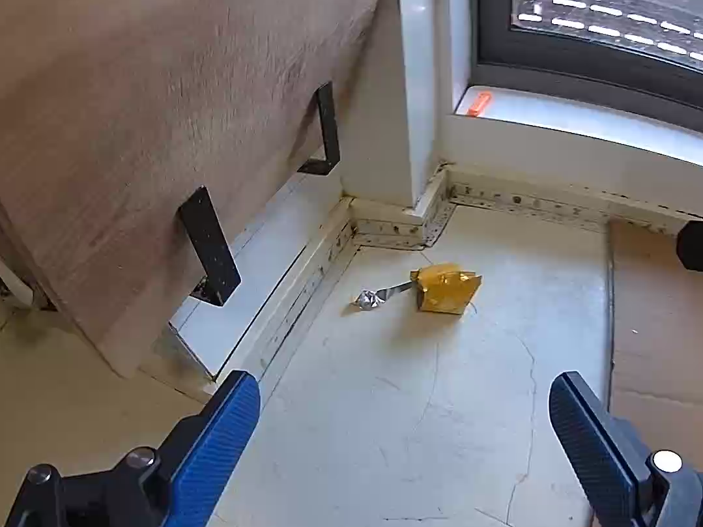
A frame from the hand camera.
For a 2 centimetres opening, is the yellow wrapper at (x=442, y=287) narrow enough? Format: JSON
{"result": false}

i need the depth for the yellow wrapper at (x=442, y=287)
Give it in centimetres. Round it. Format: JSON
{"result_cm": 37}

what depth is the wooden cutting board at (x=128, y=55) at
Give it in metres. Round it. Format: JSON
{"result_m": 0.10}

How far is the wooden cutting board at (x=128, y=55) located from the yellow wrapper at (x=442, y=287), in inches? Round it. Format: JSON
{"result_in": 12}

